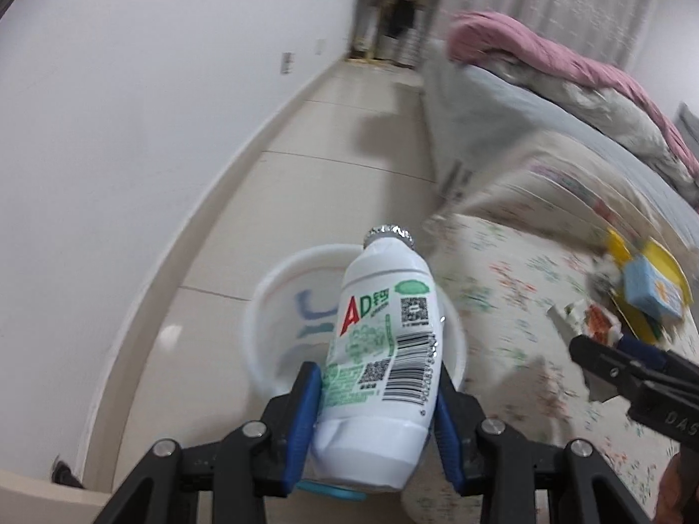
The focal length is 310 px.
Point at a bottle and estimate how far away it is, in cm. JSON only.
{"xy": [380, 374], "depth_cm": 9.6}
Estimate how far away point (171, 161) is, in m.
0.442
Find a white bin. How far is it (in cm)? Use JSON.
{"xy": [264, 304], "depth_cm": 25.1}
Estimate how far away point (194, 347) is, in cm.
50.3
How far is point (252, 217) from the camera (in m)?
0.724
